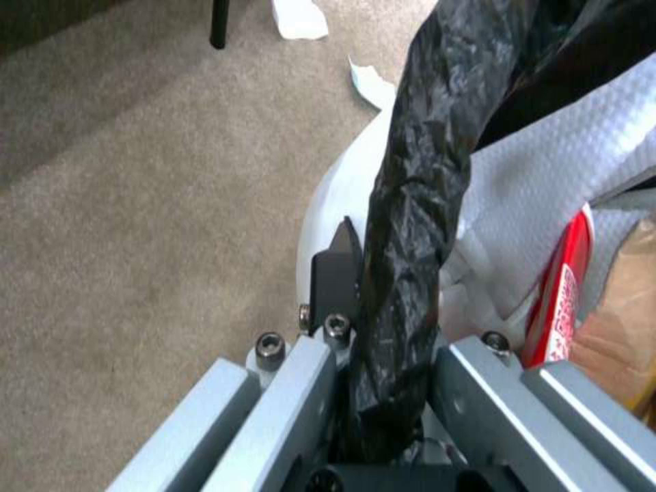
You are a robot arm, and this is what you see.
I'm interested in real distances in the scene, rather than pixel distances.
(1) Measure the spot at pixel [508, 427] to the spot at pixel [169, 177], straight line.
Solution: 47.5 cm
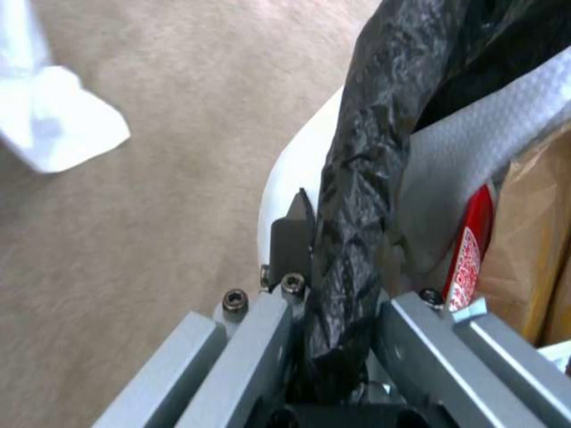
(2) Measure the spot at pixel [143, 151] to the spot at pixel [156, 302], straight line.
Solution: 18.0 cm
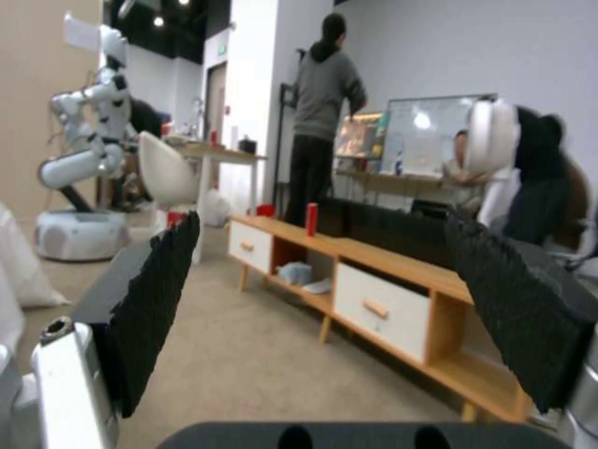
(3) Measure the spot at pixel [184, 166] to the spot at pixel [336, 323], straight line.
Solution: 160.0 cm
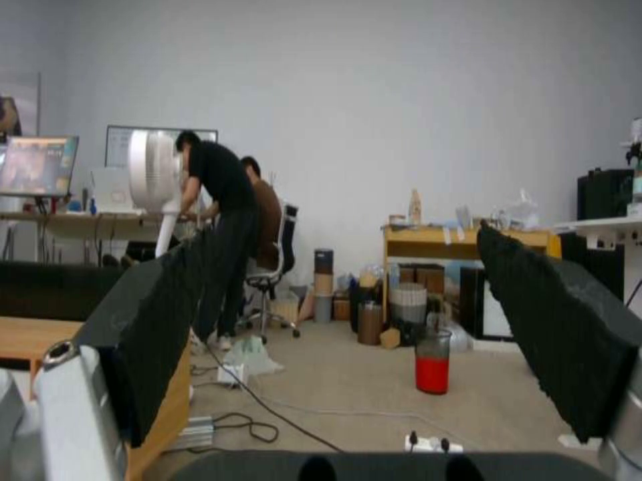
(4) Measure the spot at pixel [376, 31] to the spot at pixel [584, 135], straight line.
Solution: 252.6 cm
